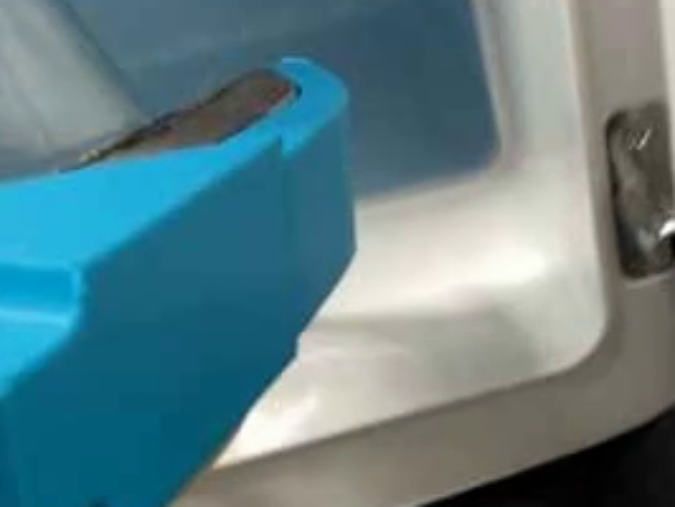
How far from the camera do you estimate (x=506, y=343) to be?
221 mm

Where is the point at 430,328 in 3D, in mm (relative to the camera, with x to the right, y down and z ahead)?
(19, 16, 232)

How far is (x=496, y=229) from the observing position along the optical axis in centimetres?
25.4

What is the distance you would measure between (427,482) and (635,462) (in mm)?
42

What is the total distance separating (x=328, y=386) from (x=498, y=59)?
84 mm

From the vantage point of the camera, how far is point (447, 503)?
22.6 centimetres

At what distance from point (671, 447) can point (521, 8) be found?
0.09 metres

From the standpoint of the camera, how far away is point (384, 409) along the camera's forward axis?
0.21m

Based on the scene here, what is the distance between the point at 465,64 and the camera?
268 millimetres

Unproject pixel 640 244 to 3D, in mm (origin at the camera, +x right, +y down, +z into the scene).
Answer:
(54, -2, 191)

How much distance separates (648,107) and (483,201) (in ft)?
0.28

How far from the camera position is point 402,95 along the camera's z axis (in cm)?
28.3

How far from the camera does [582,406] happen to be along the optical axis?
21.6cm

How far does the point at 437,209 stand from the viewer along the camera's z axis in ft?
0.88

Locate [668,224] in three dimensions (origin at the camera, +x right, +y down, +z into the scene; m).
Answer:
(0.055, -0.005, 0.178)

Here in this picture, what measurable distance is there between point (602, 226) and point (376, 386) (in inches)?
2.21

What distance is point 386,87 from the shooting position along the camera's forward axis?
28.3cm
